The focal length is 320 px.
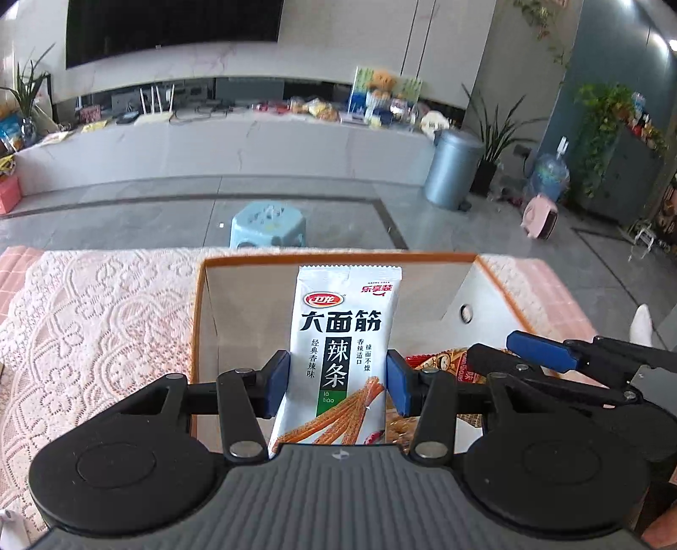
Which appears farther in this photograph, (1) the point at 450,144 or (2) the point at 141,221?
(1) the point at 450,144

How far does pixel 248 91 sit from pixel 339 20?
0.62 metres

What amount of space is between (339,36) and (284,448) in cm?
177.5

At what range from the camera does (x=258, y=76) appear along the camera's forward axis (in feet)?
4.50

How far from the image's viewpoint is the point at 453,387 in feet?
0.29

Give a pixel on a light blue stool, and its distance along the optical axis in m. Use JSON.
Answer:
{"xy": [269, 224], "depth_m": 0.944}

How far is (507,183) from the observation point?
2098 mm

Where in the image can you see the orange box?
(203, 305)

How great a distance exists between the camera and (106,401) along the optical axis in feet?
0.81

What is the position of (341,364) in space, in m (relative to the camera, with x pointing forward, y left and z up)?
(0.136, 0.000, -0.035)

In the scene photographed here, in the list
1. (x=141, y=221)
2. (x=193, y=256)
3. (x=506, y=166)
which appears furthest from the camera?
(x=506, y=166)

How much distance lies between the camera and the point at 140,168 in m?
1.29

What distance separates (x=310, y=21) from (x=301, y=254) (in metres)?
1.57

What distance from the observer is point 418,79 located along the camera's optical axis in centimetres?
148.9

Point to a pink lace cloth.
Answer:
(97,322)

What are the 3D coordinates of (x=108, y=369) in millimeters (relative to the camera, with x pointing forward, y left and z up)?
(272, 258, -95)

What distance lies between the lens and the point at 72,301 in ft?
1.04

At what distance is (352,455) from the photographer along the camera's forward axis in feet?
0.20

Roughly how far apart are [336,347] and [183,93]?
1742 mm

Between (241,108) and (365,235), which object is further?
(241,108)

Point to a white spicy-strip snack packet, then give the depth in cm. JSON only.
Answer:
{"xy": [343, 343], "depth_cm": 13.9}
